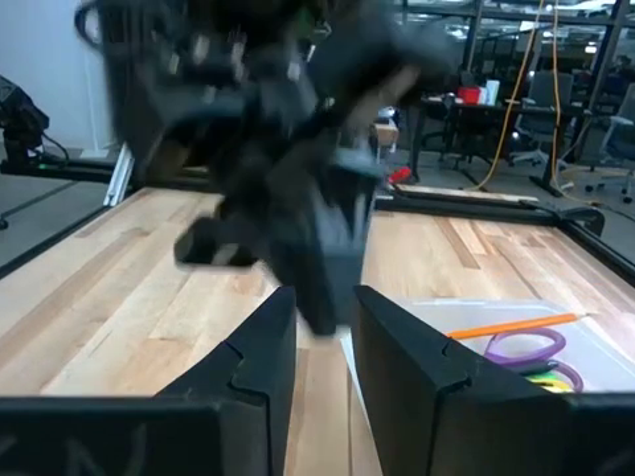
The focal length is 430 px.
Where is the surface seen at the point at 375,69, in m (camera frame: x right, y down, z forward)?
(0.022, -0.065, 0.168)

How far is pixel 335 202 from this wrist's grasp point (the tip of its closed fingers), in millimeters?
92

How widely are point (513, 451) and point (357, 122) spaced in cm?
16.3

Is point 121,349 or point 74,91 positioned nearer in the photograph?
point 121,349

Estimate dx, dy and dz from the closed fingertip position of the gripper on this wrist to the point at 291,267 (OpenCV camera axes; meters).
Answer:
(-0.016, -0.004, 0.086)

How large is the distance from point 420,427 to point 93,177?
84.5 centimetres

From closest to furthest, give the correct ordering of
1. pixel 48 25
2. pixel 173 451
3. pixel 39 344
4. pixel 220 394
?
pixel 173 451
pixel 220 394
pixel 39 344
pixel 48 25

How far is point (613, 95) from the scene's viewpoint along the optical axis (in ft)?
12.602

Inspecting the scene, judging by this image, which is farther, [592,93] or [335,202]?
[592,93]

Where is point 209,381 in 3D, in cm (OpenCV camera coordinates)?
(-1.5, 2.0, 6.1)

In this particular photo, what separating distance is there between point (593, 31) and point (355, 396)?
449.5 cm

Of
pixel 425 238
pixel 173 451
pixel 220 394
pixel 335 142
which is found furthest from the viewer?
pixel 425 238

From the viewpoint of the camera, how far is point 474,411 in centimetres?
5.5

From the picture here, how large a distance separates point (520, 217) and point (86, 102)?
373.7 cm

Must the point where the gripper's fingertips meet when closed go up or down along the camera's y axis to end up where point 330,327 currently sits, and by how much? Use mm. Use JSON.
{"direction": "down", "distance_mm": 21}

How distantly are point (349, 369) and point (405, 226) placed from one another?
14.84 inches

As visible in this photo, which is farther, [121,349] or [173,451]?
[121,349]

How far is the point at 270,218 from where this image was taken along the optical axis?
203 mm

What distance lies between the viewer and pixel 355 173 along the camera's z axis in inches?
7.85

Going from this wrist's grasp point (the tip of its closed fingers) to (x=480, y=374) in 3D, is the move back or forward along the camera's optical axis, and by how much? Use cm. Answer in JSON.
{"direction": "back", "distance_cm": 4.4}

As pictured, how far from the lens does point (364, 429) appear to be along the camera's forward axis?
300 mm

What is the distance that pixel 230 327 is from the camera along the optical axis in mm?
396

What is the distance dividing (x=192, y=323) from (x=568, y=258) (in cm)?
52.5

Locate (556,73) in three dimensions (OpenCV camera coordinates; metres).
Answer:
(1.973, -1.365, 3.653)

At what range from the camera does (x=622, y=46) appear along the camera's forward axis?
3833 millimetres

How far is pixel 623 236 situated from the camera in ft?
10.538

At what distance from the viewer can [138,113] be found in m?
0.182
